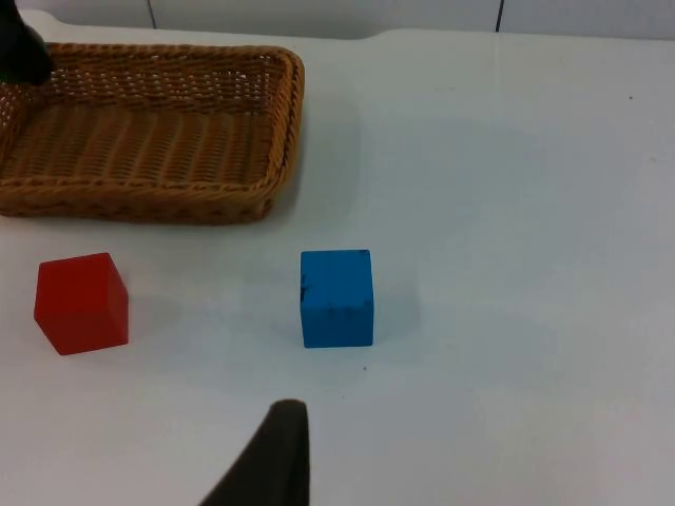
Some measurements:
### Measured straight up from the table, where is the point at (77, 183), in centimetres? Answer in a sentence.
Its height is 6.5 cm.

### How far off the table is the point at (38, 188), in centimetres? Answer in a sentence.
It's 6.4 cm up.

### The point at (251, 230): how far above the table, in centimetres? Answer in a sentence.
Its height is 0.0 cm.

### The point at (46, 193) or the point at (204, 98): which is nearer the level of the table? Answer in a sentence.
The point at (204, 98) is lower.

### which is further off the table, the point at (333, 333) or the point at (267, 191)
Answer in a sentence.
The point at (267, 191) is higher.

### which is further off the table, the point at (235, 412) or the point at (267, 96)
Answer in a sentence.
The point at (267, 96) is higher.

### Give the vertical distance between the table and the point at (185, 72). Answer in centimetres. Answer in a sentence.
It's 5.1 cm up.

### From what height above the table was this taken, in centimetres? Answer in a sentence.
The camera is at 38.7 cm.

